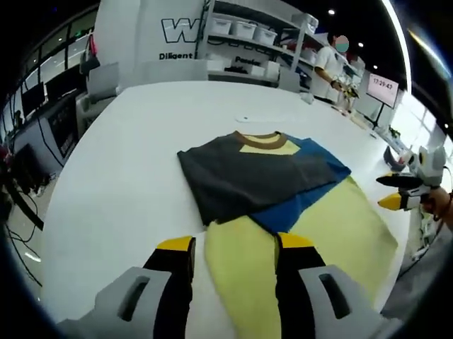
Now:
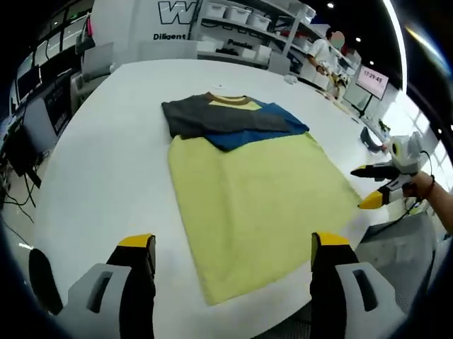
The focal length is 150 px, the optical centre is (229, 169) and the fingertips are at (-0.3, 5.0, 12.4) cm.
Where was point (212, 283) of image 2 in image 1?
out of view
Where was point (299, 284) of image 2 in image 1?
out of view
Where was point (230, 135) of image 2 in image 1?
[280, 207]
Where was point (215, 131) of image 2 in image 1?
[263, 206]
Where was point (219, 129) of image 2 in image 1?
[267, 201]
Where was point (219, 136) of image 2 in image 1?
[268, 212]
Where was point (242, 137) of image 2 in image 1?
[295, 207]
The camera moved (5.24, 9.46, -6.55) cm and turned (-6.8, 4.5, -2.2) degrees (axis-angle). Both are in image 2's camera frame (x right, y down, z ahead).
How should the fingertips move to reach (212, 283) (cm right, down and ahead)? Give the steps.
In image 1: out of view, so can't triangulate
Depth ≈ 12.0 cm
Right of the camera ≈ -1.7 cm
Down from the camera ≈ 11.7 cm
Offset = (right, down, depth) − fingertips = (-1.7, 11.7, 12.0) − (-0.3, 5.0, 12.4) = (-1.4, 6.7, -0.4) cm
Would closing now pinch that exact spot? no
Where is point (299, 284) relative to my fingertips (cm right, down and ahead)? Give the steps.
In image 1: out of view, so can't triangulate
Depth ≈ 13.1 cm
Right of the camera ≈ 8.8 cm
Down from the camera ≈ 14.5 cm
Offset = (right, down, depth) − fingertips = (8.8, 14.5, 13.1) − (-0.3, 5.0, 12.4) = (9.1, 9.5, 0.7) cm
Would closing now pinch that exact spot? no
